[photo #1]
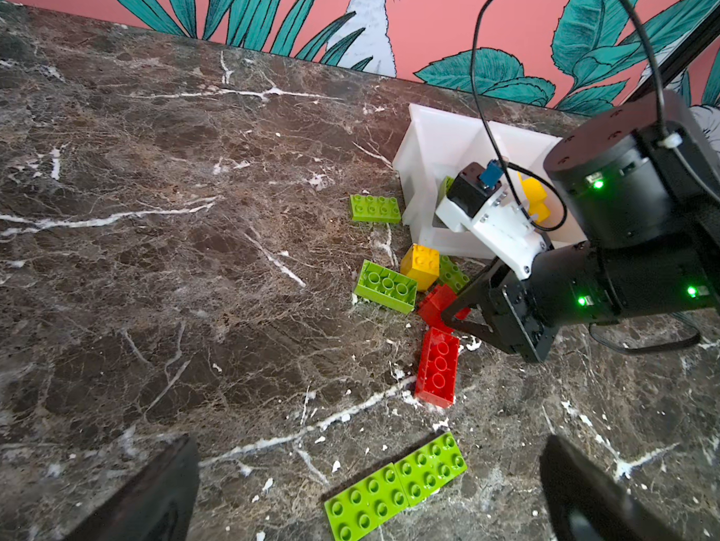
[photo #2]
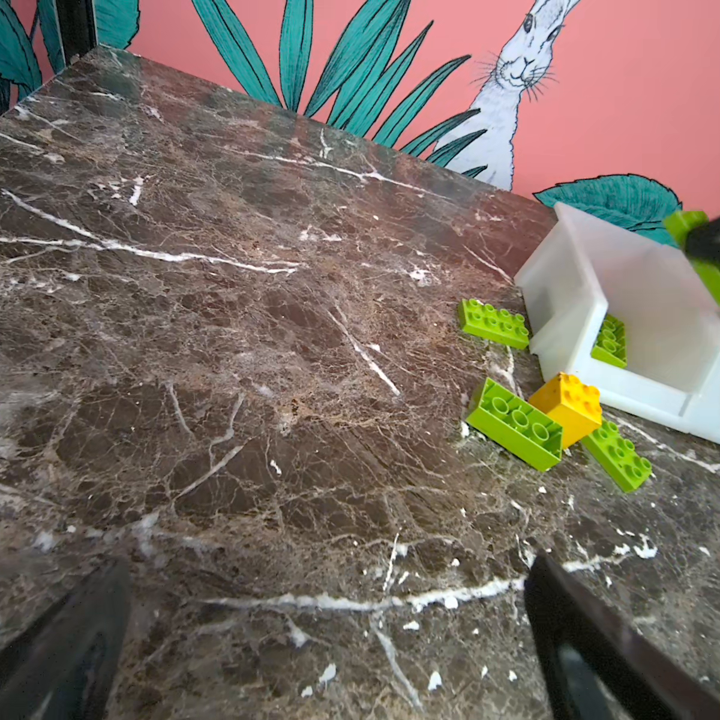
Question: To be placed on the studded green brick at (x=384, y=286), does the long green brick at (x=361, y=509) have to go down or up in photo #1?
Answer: up

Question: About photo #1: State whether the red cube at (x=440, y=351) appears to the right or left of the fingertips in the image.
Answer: right

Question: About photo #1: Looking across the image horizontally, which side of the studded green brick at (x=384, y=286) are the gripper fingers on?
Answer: left

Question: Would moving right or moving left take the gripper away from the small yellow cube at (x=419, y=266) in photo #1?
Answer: left

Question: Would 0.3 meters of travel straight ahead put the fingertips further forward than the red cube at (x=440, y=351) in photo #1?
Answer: Yes.

